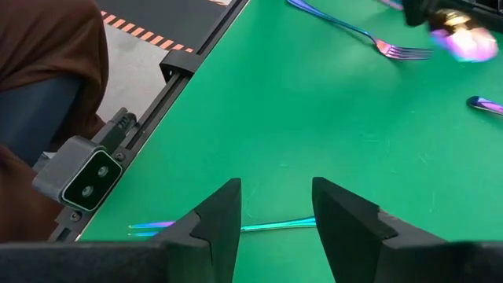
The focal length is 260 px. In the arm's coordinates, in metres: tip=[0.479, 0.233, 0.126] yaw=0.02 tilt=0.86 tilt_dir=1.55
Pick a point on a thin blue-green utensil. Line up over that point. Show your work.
Thin blue-green utensil: pixel (275, 226)
Going straight down, the gripper lands at: (257, 233)
Gap right in the image ~ 0.015 m
Gap up in the image ~ 0.007 m
Image right, in the arm's axes = (cos(yaw), sin(yaw)) = (cos(0.02), sin(0.02)) = (1.000, 0.020)
Image up, in the arm's axes = (-sin(yaw), cos(yaw)) = (-0.020, 1.000)
Move = gap right * image right + gap up * image up = 0.015 * (1.000, 0.020) + 0.007 * (-0.020, 1.000) = (0.015, 0.007) m
Target = tip + move = (0.479, 0.233) + (0.015, 0.007) = (0.494, 0.240) m
Distance to move = sqrt(0.015**2 + 0.007**2) = 0.017 m
Lined up already (within 0.02 m)? 0.017 < 0.02, so yes
